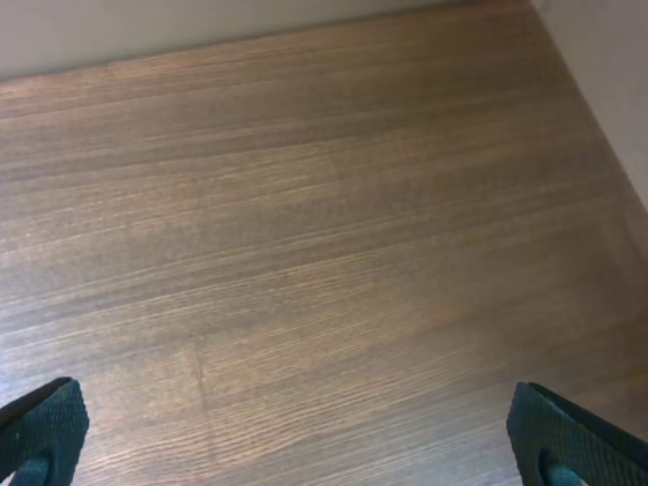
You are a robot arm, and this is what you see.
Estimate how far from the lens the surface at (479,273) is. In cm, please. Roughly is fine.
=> 43 cm
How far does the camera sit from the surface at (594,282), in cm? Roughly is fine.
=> 45 cm
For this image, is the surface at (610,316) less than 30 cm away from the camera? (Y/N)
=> N
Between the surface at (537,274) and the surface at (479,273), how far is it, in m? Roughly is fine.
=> 0.06 m
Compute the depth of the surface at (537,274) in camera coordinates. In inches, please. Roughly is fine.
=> 17 in
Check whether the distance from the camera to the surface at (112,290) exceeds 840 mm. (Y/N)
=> N
